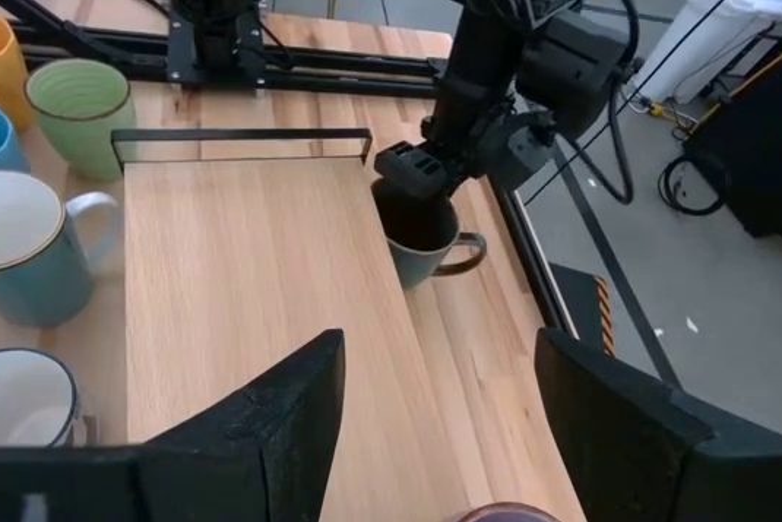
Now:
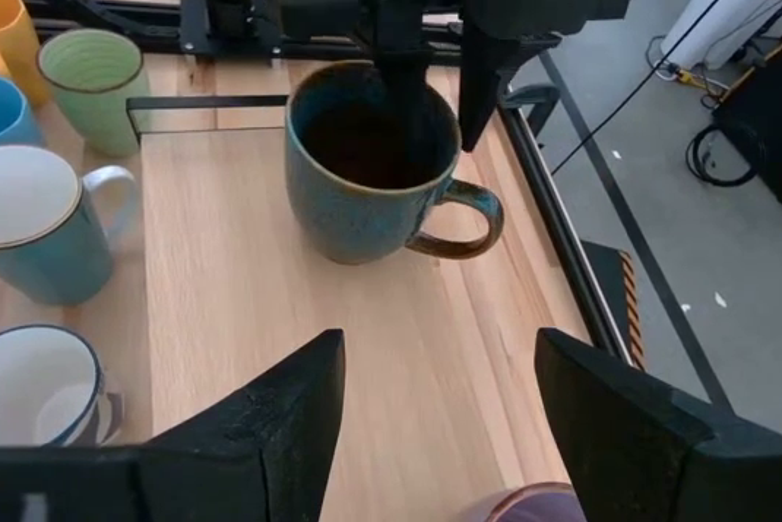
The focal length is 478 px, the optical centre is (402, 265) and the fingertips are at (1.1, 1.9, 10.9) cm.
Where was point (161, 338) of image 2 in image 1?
[138, 361]
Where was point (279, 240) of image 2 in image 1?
[258, 267]
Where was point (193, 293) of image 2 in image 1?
[172, 317]
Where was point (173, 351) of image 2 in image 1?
[150, 374]
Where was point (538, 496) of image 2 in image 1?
[496, 514]
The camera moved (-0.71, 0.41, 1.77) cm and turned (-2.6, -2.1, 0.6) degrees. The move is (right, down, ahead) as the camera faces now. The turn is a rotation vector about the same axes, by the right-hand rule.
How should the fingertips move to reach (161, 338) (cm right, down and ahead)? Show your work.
In image 1: (138, 361)
Lens distortion: small
With the camera's turn undone = (138, 361) rotated by (2.6, 2.1, -0.6) degrees = (163, 340)
Parallax in x = 163 - 161 = 2 px, too small to triangulate
Depth by eye ~ 29.2 cm
Right of the camera ~ -14.9 cm
Down from the camera ~ 4.5 cm
Offset = (right, down, depth) - fingertips = (-14.9, 4.5, 29.2) - (1.1, 1.9, 10.9) = (-16.0, 2.6, 18.3) cm
If I closed now, would that point be between the fingertips? no
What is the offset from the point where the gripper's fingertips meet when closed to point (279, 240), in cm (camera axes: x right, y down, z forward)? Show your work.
In image 1: (258, 267)
Lens distortion: small
With the camera's turn undone = (258, 267) rotated by (2.6, 2.1, -0.6) degrees = (277, 247)
Parallax in y = 247 - 240 = 7 px, too small to triangulate
Depth by eye ~ 34.5 cm
Right of the camera = (x - centre x) * depth / focal length = (279 - 402) * 34.5 / 478 = -8.9 cm
Down from the camera = (y - centre y) * depth / focal length = (240 - 265) * 34.5 / 478 = -1.8 cm
Offset = (right, down, depth) - fingertips = (-8.9, -1.8, 34.5) - (1.1, 1.9, 10.9) = (-10.0, -3.7, 23.6) cm
If I closed now, would that point be between the fingertips? no
